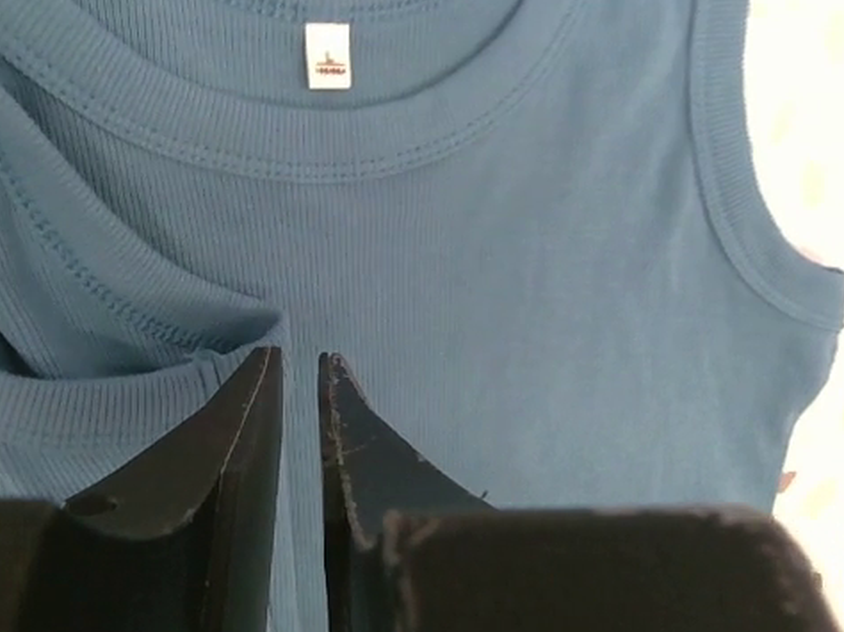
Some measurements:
Q1. Should a rope on the neckline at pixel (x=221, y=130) be pulled leftwards to centre it in the frame?
A1. no

Q2. If you kept only the pixel columns with index below width / 2, would the neckline still be visible?
A2. yes

